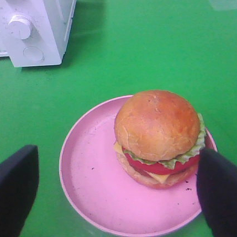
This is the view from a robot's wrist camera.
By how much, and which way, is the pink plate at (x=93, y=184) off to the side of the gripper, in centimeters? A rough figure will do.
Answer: Close to 3 centimeters left.
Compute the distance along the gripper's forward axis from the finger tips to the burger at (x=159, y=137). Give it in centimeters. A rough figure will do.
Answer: Close to 18 centimeters.
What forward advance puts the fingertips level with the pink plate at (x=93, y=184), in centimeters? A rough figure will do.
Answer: I'd say 21 centimeters.
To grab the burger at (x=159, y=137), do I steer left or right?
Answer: Right, that's it.
